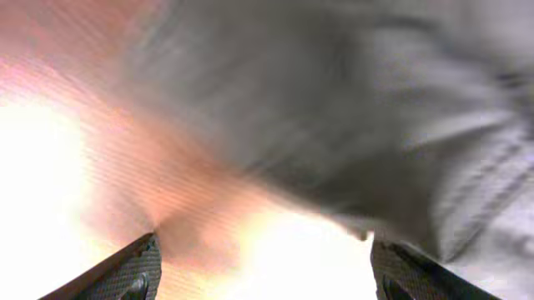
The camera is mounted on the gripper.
Q: You're trying to reach the grey-olive garment @ (356, 97). Move left or right?
A: right
Q: Report the grey-olive garment @ (356, 97)'s offset above or below the gripper's aim line in the gripper frame. I need it in meters.
A: up 0.051 meters
Q: Estimate the distance from the camera to the grey-olive garment @ (356, 97). I need it in meters.
A: 0.081 meters
